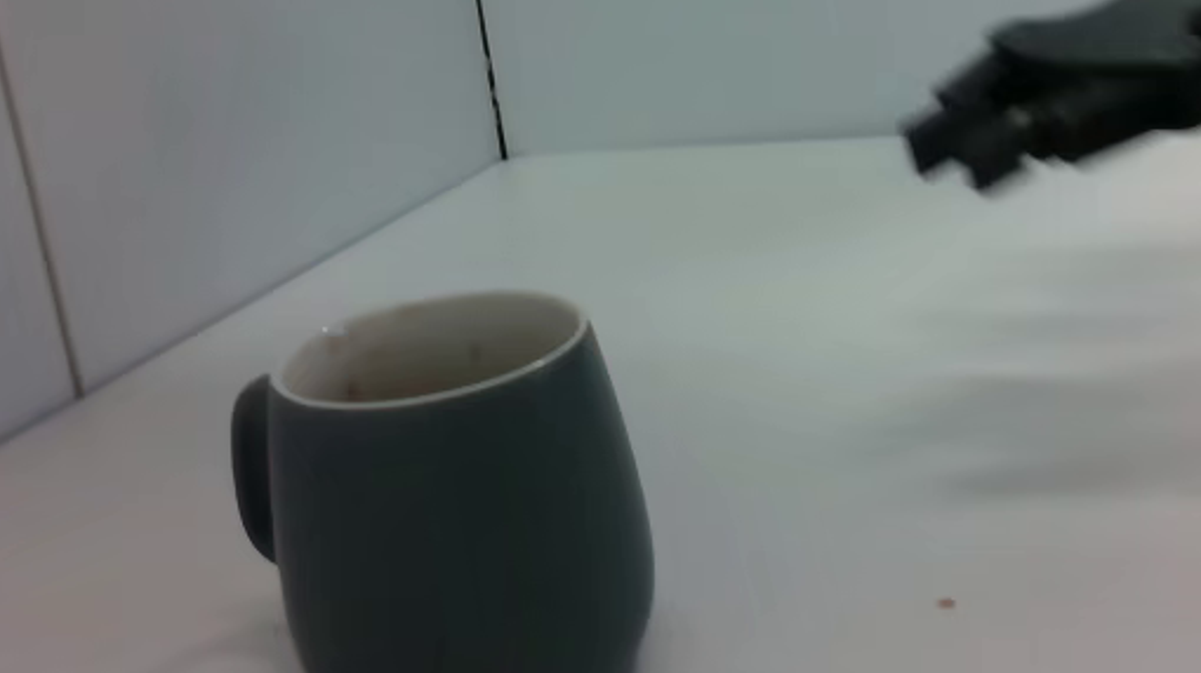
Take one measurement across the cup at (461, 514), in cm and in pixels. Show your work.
Actual span ~ 10.5 cm
Edge pixels: (257, 548), (638, 485)
Span in pixels = sqrt((638 - 257)**2 + (548 - 485)**2) = 386 px
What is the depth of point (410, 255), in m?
0.780
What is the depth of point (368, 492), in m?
0.318
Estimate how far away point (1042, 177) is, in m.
0.739
